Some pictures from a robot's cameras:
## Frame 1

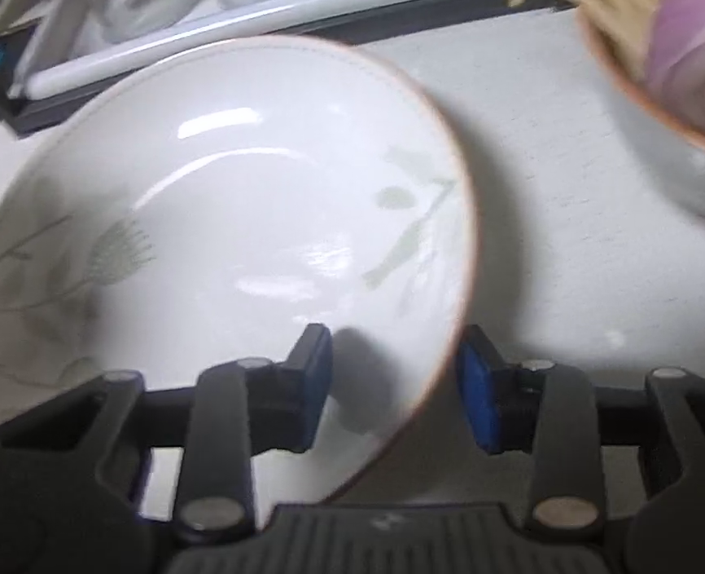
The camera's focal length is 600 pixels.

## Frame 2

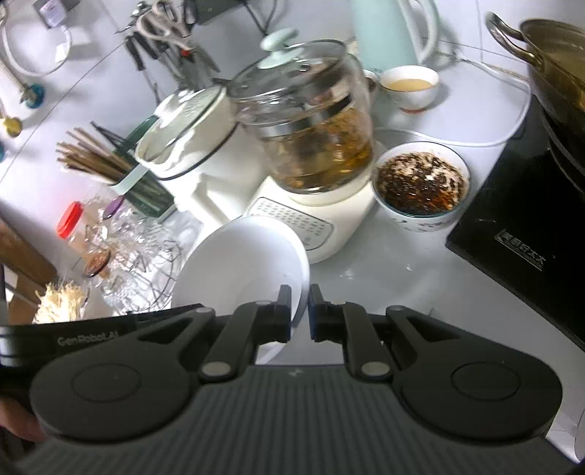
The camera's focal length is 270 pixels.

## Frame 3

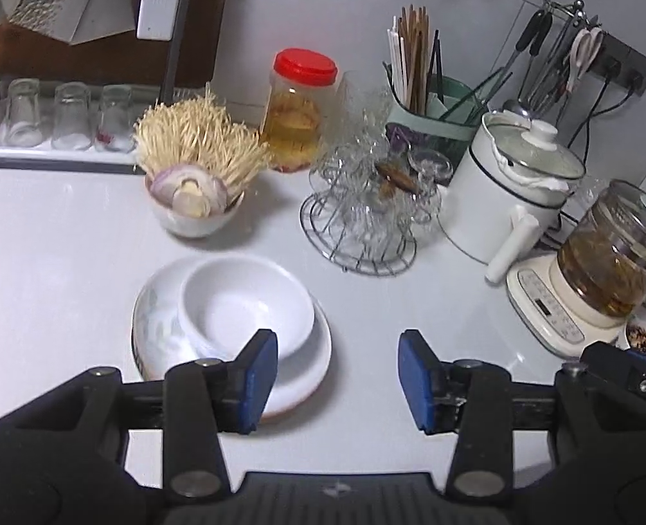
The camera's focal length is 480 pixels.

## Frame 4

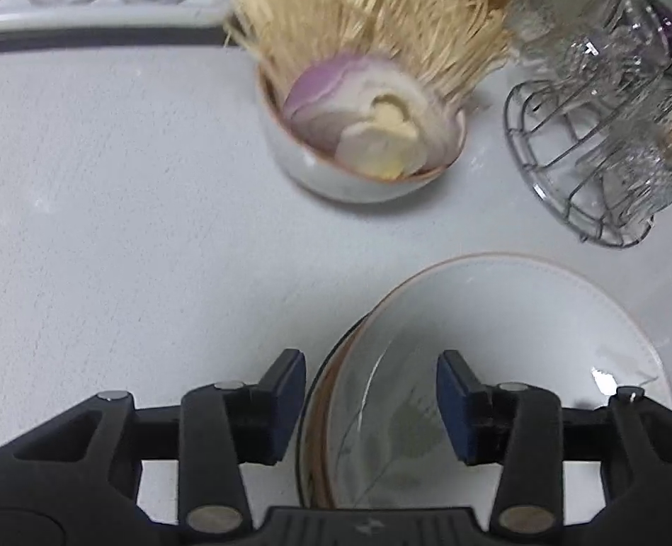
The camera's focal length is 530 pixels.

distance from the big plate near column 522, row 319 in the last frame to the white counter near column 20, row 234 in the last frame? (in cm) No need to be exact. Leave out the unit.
25
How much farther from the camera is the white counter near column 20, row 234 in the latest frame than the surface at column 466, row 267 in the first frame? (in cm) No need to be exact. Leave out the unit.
10
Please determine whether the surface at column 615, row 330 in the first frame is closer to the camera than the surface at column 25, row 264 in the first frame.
yes
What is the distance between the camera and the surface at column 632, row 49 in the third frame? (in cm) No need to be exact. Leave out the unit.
77
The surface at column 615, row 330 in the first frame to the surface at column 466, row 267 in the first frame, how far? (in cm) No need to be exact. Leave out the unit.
6
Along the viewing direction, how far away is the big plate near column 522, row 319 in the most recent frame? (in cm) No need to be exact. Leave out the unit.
23
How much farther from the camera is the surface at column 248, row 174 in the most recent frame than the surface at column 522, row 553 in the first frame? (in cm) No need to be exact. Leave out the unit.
25
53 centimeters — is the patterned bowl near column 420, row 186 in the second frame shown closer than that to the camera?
yes
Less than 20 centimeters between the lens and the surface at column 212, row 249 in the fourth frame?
no
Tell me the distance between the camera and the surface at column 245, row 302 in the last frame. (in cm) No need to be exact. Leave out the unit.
27
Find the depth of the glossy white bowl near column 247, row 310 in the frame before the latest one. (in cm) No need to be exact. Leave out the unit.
48
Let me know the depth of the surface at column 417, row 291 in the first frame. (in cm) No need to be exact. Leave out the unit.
17
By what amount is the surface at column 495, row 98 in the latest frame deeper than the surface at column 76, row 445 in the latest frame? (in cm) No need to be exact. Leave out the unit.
33
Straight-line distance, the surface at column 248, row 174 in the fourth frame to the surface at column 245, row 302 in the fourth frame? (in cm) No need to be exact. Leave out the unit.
8
